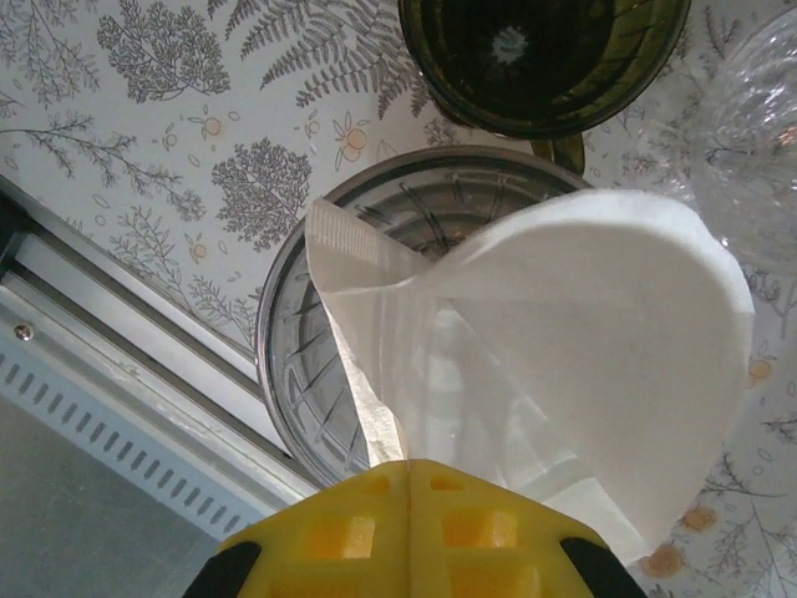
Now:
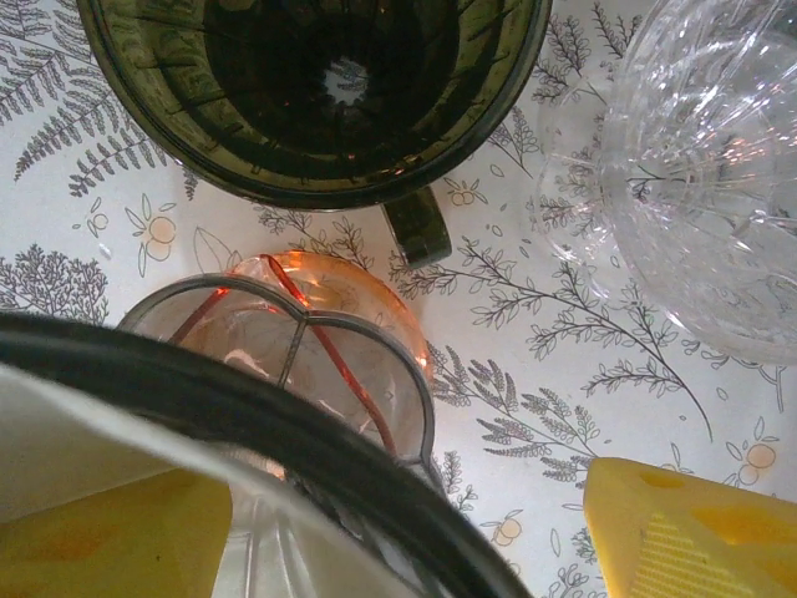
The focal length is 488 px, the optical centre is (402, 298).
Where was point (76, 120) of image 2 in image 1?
[309, 50]
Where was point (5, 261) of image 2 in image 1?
[244, 147]
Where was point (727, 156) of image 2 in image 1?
[782, 138]
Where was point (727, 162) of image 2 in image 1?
[781, 143]
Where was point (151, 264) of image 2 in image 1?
[344, 163]
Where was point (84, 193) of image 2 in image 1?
[305, 105]
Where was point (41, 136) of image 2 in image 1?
[283, 60]
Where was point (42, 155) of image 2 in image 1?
[282, 73]
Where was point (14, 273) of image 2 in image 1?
[248, 157]
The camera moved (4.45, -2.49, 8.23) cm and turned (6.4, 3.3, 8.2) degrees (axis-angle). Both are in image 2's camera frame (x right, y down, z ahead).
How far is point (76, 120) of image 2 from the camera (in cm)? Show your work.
In image 1: (309, 50)
Lens distortion: small
Corrected for the turn = (309, 50) rotated by (-6.4, -3.3, -8.2) degrees = (255, 129)
Disparity in x = 255 - 76 = 179 px
Pixels from centre = 255 - 402 = -147 px
Depth = (focal length · move right - pixels from centre · move ahead) / disparity = (488 · 4.45 - (-147) · 8.23) / 179 = (2171.6 - (-1209.81)) / 179 = 3381.41 / 179 = 18.9 cm
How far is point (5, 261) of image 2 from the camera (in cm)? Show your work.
In image 1: (244, 147)
Lens distortion: small
Corrected for the turn = (244, 147) rotated by (-6.4, -3.3, -8.2) degrees = (201, 228)
Disparity in x = 201 - 5 = 196 px
Pixels from centre = 201 - 402 = -201 px
Depth = (focal length · move right - pixels from centre · move ahead) / disparity = (488 · 4.45 - (-201) · 8.23) / 196 = (2171.6 - (-1654.23)) / 196 = 3825.83 / 196 = 19.5 cm
